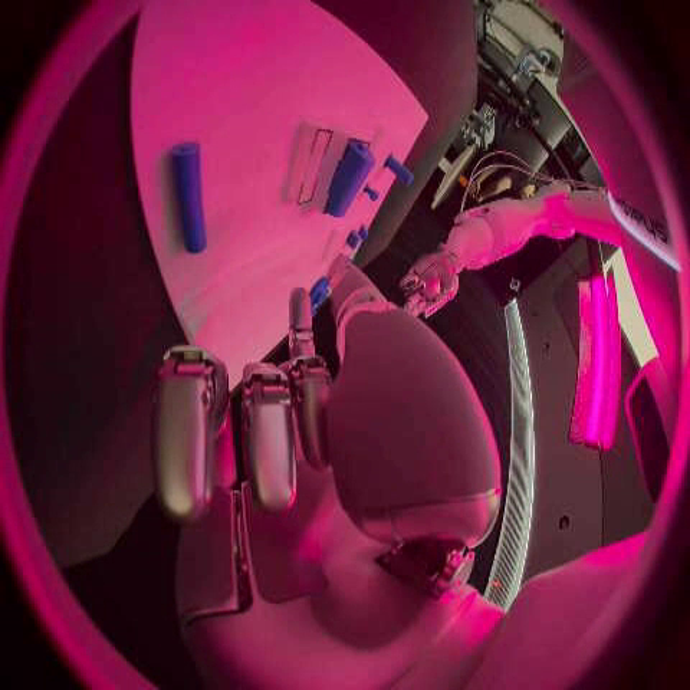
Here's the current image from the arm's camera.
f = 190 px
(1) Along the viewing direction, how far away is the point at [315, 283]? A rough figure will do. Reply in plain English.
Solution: About 35cm from the camera.
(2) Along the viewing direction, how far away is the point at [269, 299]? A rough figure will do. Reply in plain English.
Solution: About 24cm from the camera.
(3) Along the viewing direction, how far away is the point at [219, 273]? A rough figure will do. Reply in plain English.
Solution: About 14cm from the camera.
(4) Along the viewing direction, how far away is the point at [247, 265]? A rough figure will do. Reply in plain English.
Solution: About 16cm from the camera.
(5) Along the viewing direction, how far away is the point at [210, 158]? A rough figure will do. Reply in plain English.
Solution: About 7cm from the camera.
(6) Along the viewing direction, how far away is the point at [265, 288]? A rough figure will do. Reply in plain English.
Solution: About 22cm from the camera.
